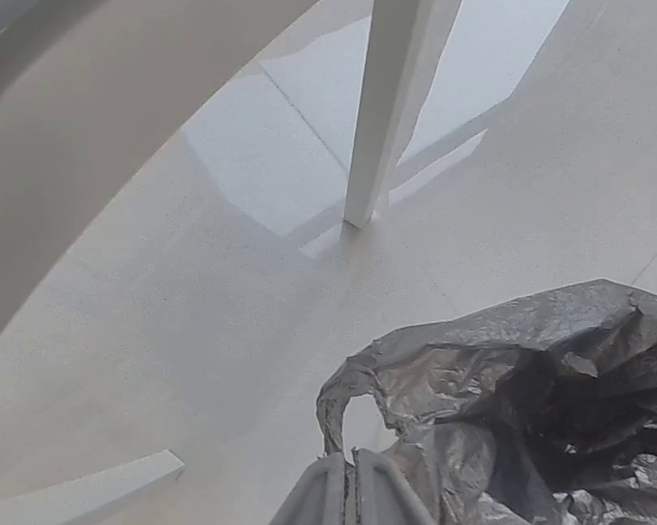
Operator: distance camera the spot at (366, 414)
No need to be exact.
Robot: 17in.
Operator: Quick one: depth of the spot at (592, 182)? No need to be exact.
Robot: 20in.
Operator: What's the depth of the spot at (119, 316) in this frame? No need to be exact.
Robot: 17in.
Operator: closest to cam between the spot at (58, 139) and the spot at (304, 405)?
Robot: The spot at (58, 139).
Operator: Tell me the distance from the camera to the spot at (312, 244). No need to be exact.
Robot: 18in.
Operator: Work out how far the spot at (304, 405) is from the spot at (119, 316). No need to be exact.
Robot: 9in.
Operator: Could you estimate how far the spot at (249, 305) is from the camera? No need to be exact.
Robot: 17in.
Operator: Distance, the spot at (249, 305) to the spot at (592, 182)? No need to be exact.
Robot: 18in.
